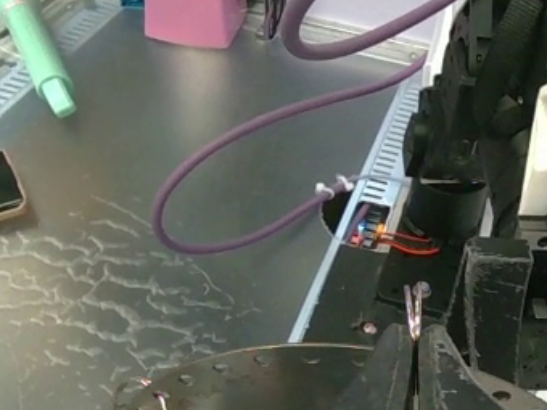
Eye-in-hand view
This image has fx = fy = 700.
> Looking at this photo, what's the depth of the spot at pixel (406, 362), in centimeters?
It's roughly 11.4 cm from the lens.
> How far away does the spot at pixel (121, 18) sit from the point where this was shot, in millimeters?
It's about 849 mm away.
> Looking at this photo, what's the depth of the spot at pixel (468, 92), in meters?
0.338 m.
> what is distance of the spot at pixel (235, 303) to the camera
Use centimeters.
53.5 cm.
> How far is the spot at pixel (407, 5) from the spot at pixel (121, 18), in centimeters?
About 32.4 cm apart.
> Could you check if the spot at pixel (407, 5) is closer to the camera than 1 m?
Yes
